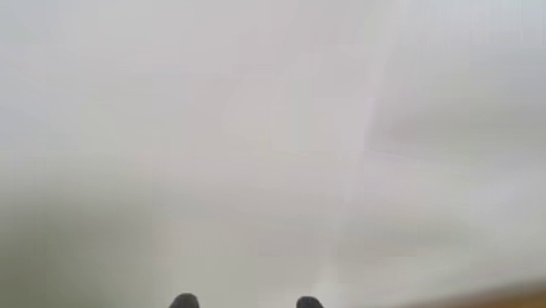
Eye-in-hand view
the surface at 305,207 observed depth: 31.6 cm
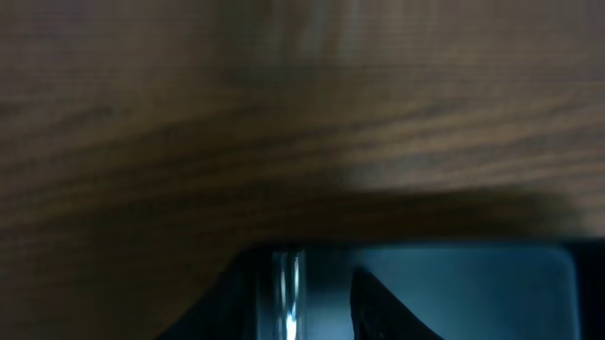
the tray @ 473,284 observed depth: 15.9 cm
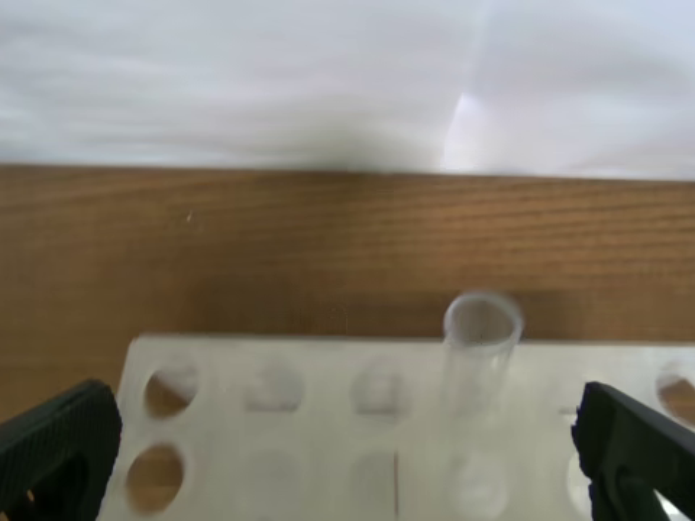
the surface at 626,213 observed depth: 28.1 cm
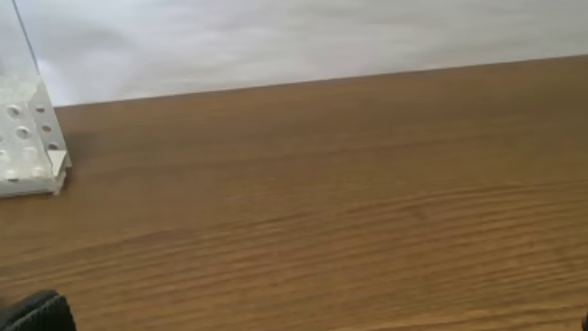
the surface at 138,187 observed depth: 46.3 cm
